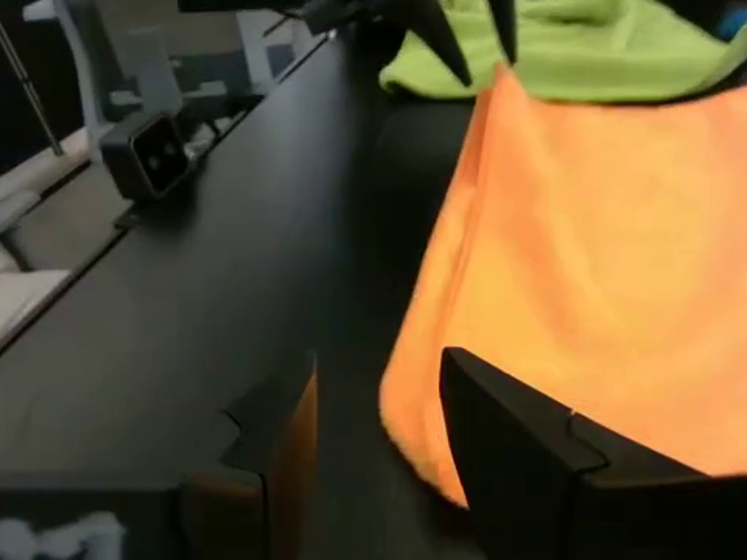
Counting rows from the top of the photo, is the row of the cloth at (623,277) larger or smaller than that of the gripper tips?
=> The row number is smaller for the cloth at (623,277).
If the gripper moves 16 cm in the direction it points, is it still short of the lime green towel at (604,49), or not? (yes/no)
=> yes
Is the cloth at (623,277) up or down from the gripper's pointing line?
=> In the tool frame, pointing straight at the cloth at (623,277) requires the gripper to move down.
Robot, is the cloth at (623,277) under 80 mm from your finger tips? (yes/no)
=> no
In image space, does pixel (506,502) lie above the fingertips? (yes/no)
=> No.
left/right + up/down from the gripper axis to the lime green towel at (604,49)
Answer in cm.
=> It's 20.0 cm to the right and 8.9 cm up in the gripper's frame.
